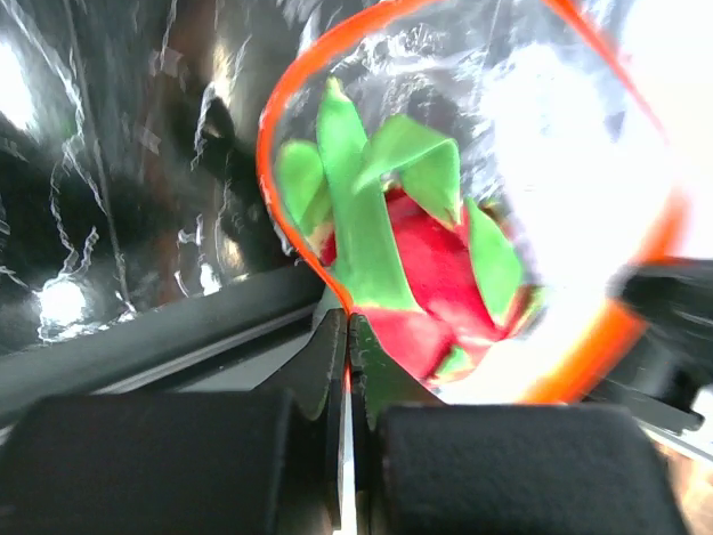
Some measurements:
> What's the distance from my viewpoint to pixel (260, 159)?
Depth: 18.9cm.
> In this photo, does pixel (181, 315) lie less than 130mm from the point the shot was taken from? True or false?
false
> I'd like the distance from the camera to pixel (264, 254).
That's 20.9cm.
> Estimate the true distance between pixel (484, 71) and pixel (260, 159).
Looks like 16.5cm.
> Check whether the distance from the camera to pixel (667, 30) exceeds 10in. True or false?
true
